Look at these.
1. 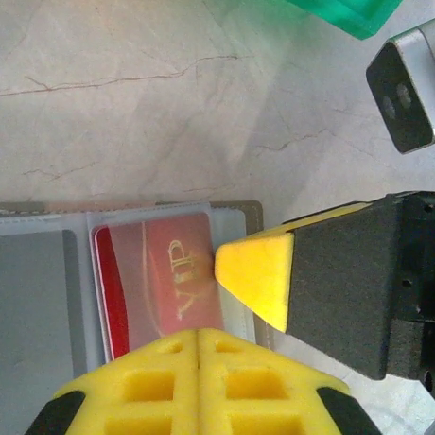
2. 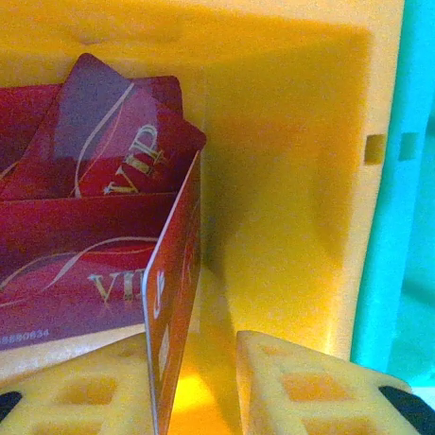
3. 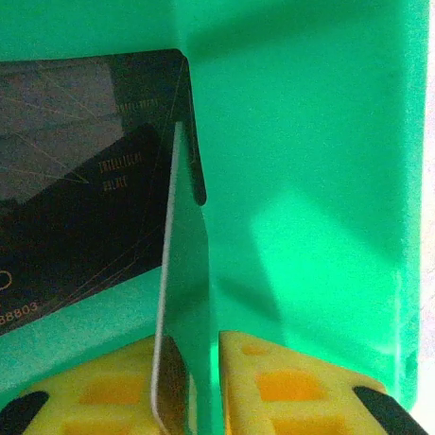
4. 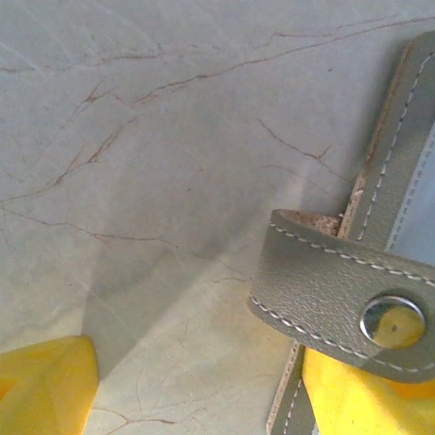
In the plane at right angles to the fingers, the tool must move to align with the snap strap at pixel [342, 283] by twenty-five millimetres to the right and thirty-two millimetres up.
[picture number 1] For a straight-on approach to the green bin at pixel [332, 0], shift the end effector sixty-seven millimetres to the right and eighty-five millimetres up.
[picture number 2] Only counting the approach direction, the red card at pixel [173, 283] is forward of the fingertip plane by ten millimetres.
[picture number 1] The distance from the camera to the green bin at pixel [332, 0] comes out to one hundred seventy-eight millimetres.
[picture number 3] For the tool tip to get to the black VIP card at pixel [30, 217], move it forty-seven millimetres to the left, twenty-five millimetres up and twenty-four millimetres forward.
